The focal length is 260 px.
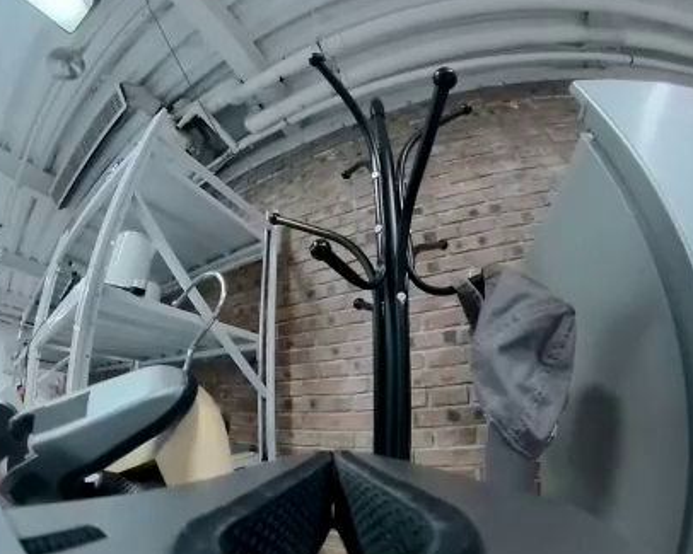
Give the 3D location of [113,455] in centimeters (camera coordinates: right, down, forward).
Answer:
(-9.9, 7.1, 6.7)

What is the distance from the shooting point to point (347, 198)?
114.3cm

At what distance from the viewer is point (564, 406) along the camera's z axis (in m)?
0.195

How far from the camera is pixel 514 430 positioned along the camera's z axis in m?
0.191

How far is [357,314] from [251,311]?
0.496 meters

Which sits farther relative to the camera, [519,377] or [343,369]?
[343,369]

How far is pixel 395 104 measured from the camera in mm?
1285

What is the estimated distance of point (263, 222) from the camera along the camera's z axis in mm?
1075

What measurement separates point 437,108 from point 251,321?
1035mm

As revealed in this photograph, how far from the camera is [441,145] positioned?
3.518 feet

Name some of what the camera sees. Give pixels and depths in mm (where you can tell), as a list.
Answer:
- rack (381,290): 340 mm
- hanger (108,420)
- grey garment (526,358): 220 mm

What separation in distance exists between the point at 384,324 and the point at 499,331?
0.464ft

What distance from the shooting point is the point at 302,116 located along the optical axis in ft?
4.020

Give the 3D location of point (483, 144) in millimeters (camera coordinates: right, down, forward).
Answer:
(572, -573, 1000)

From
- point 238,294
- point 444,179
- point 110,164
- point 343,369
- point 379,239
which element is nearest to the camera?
point 379,239

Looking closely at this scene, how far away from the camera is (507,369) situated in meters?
0.213

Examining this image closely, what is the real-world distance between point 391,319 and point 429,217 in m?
0.730

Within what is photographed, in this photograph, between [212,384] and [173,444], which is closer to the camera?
[173,444]
